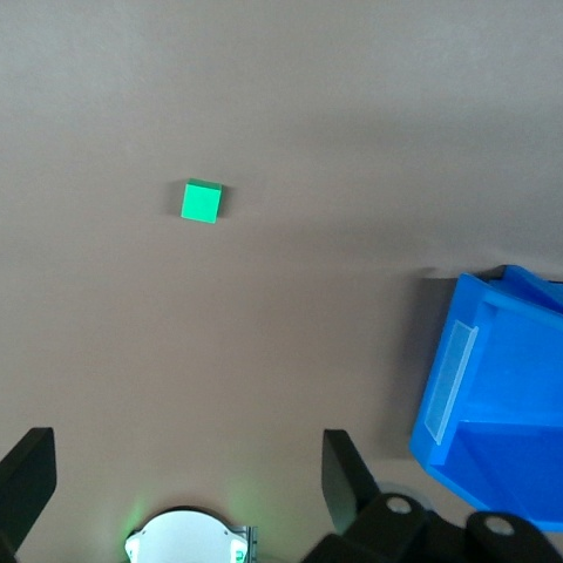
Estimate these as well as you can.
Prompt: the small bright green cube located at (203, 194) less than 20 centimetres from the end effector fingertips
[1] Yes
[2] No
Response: [2]

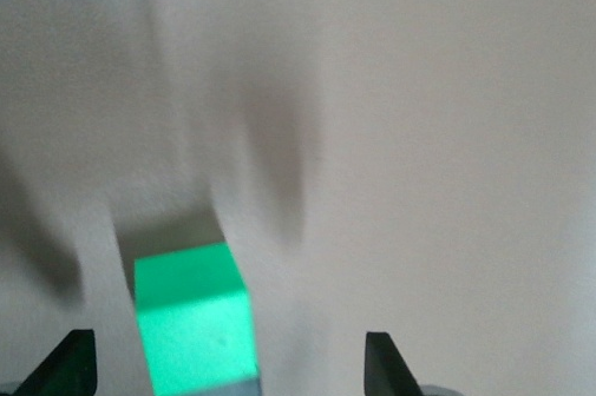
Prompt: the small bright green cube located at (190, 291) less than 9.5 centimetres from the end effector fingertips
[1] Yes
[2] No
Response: [1]

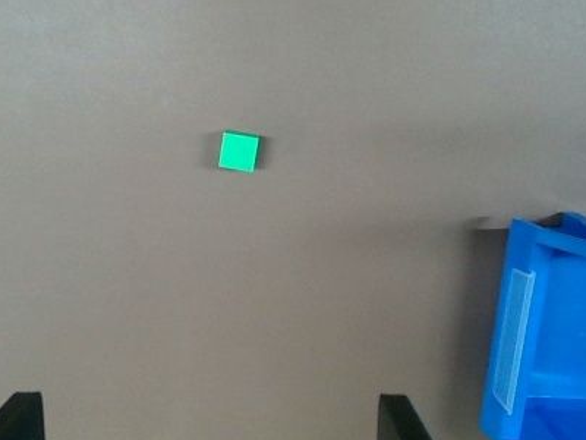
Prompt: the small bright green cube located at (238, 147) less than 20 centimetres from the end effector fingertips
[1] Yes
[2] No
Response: [2]

